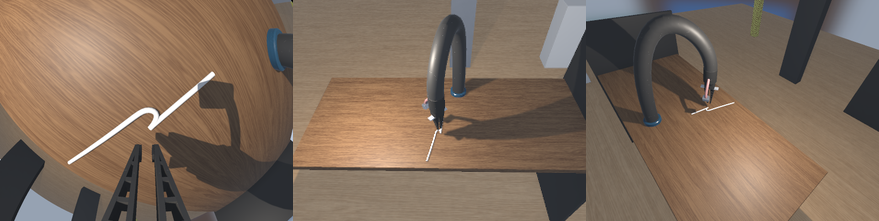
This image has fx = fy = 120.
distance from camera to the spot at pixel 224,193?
approximately 11.5 inches
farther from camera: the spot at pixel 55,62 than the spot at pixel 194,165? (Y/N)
N
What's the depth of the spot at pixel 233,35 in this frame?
approximately 4.2 inches
